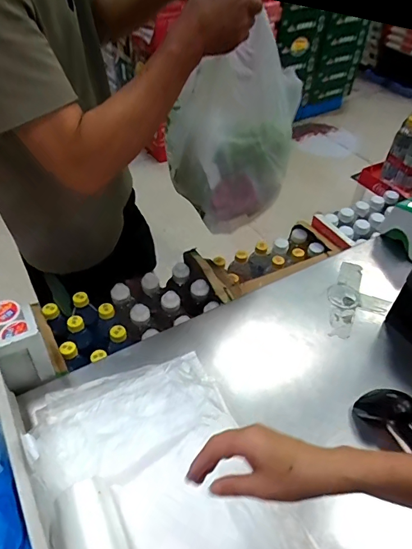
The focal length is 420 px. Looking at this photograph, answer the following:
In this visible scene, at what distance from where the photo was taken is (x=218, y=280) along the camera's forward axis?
93.3 centimetres

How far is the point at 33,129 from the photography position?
0.54 meters

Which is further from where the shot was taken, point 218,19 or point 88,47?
point 88,47

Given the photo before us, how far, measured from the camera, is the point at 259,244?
1.05 meters

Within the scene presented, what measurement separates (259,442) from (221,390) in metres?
0.30

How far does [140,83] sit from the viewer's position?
55.2cm

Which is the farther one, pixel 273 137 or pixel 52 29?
pixel 273 137

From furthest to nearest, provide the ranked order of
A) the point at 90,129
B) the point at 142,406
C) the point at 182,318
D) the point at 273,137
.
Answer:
the point at 182,318, the point at 273,137, the point at 142,406, the point at 90,129

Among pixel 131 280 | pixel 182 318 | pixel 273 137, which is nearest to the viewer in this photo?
pixel 273 137

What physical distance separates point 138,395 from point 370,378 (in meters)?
0.40

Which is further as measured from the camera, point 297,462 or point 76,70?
point 76,70

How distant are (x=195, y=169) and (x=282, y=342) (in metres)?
0.36

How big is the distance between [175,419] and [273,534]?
0.654 feet

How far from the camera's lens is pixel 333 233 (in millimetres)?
1104

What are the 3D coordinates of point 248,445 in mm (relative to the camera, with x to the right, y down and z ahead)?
(41, 164, 396)

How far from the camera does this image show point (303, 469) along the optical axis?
36.8 cm

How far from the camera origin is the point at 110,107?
551 millimetres

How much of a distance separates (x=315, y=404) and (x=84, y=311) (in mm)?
512

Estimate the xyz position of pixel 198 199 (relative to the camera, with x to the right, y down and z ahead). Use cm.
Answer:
(-1.4, -14.5, 80.3)

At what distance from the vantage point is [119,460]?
0.59 metres

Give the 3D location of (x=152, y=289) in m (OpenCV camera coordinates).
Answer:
(-0.120, 0.033, 0.931)

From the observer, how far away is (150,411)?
0.64 m

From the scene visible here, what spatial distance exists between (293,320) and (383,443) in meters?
0.25
